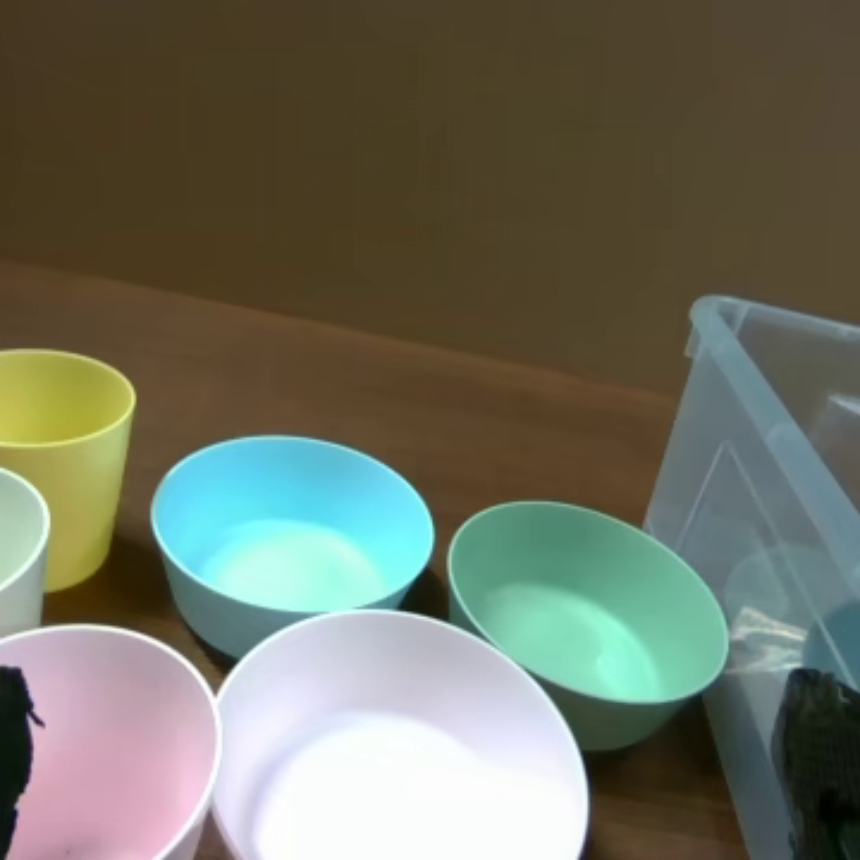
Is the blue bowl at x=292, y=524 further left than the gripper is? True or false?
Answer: True
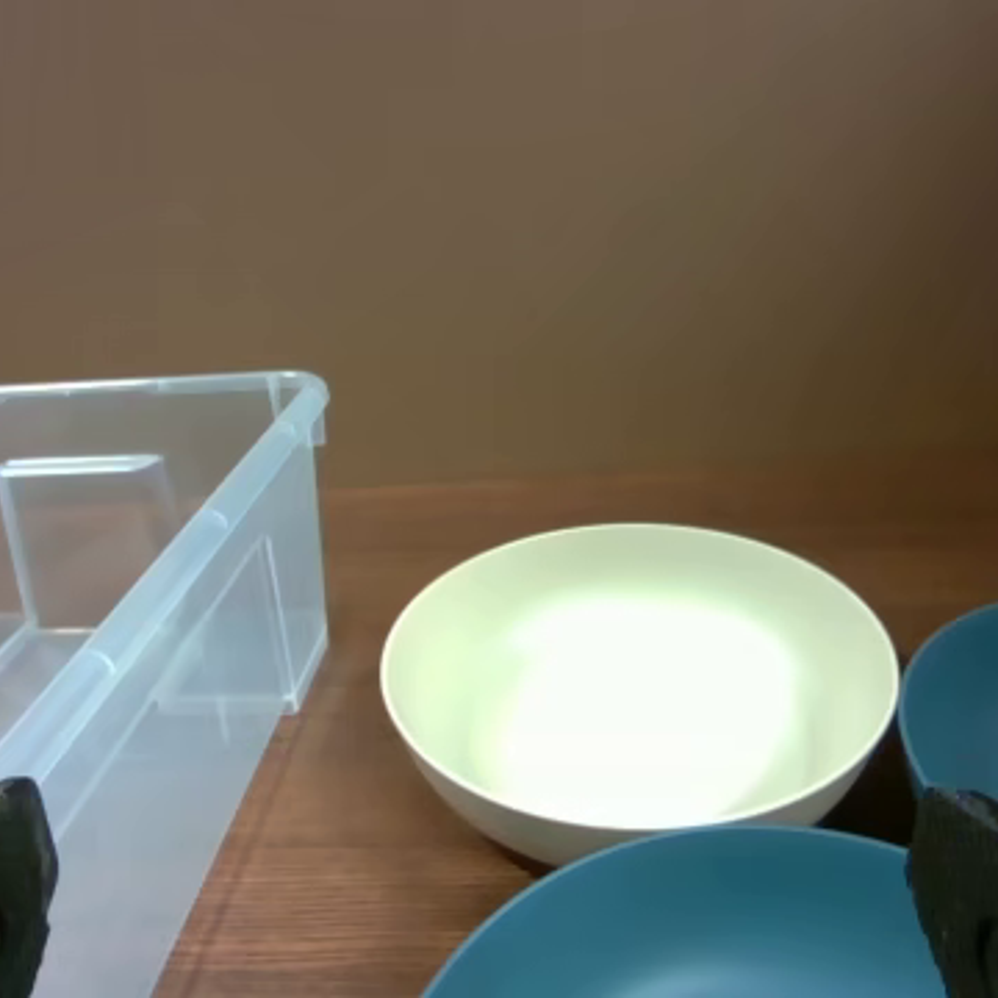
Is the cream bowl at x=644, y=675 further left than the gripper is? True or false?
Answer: False
